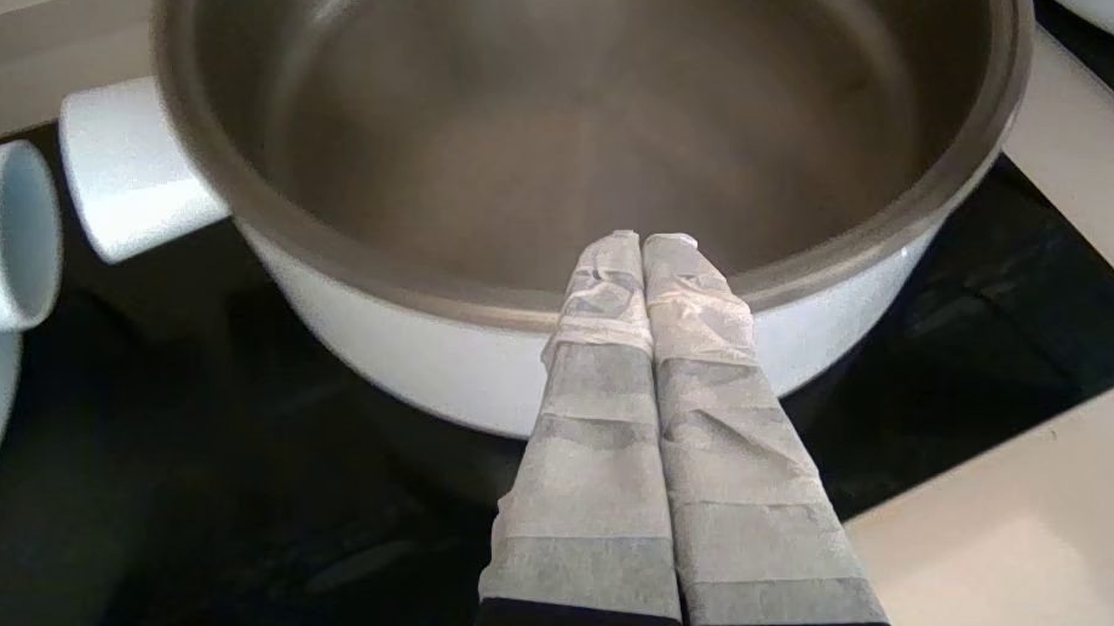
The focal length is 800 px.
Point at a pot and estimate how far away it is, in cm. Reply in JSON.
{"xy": [727, 76], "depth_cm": 40.2}
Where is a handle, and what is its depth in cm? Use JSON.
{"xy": [145, 201], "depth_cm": 27.4}
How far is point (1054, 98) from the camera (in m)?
0.435
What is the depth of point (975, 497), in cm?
32.7
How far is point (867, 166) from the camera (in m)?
0.347
